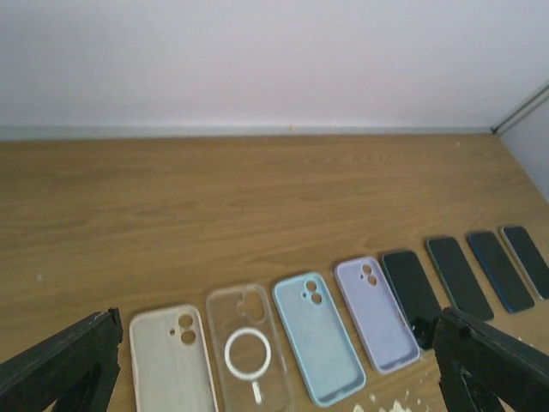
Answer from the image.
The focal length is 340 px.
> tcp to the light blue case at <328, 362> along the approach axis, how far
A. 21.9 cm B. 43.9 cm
A
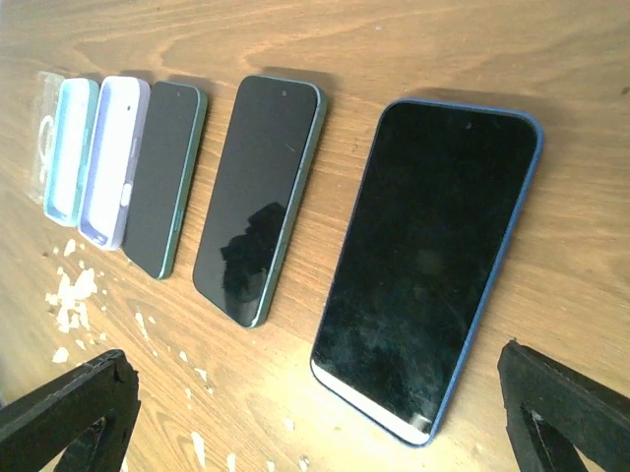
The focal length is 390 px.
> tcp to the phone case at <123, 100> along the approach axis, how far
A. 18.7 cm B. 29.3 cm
B
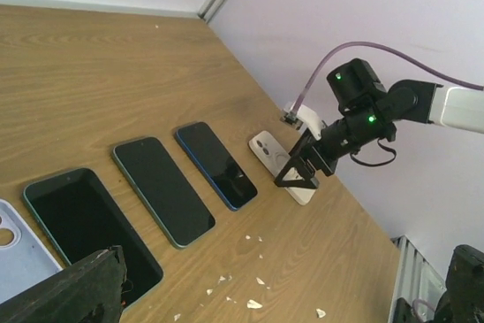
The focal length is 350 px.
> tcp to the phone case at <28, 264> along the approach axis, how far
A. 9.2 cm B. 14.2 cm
B
